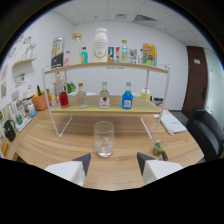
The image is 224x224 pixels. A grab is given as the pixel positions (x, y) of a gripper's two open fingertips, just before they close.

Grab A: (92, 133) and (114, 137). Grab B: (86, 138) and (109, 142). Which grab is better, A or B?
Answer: A

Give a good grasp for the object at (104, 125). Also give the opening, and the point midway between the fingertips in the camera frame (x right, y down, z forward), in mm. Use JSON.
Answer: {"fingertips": [[91, 134], [116, 134]], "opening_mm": 82, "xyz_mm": [-26, 72, 280]}

